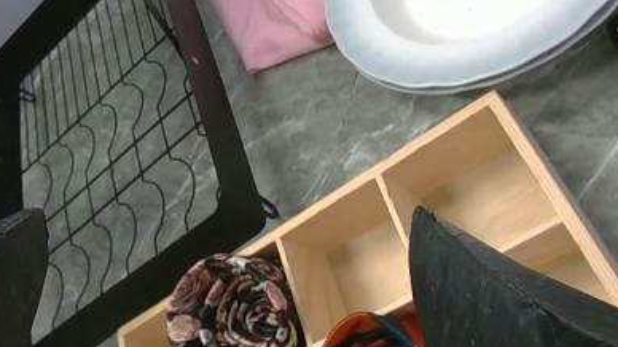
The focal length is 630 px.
> How much reach is still needed along the approach axis to get level with the wooden tray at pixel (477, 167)? Answer in a sentence.
I'd say 151 mm.
> How far across, left or right, is the wooden tray from the jaws? Tell me briefly.
Maybe 143 mm to the right.
